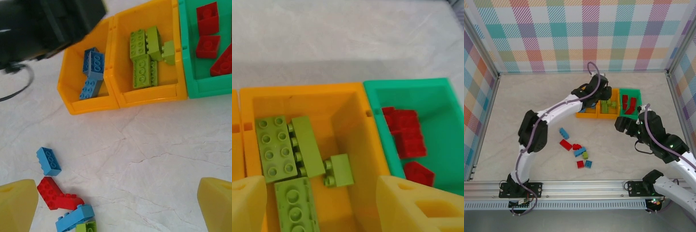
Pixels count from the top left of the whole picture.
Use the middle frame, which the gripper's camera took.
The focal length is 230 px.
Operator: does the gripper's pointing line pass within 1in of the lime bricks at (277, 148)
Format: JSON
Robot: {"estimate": false}
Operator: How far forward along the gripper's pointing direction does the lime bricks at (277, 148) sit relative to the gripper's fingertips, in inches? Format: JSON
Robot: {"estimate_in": 4.3}
